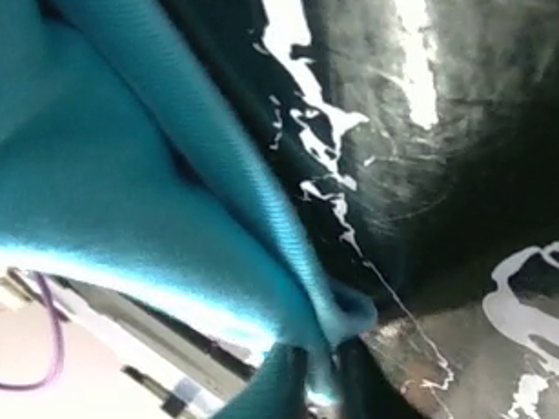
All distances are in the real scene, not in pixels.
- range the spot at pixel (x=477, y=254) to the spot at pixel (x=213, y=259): 4.1 centimetres.
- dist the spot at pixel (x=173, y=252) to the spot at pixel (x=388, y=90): 4.6 centimetres.
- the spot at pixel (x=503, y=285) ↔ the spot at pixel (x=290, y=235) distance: 3.5 centimetres.
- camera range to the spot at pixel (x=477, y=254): 8.9 centimetres.
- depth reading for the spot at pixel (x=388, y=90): 7.4 centimetres.
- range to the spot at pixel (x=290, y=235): 11.2 centimetres.
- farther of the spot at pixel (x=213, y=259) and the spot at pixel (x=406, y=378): The spot at pixel (x=406, y=378).
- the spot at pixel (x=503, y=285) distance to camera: 9.1 centimetres.
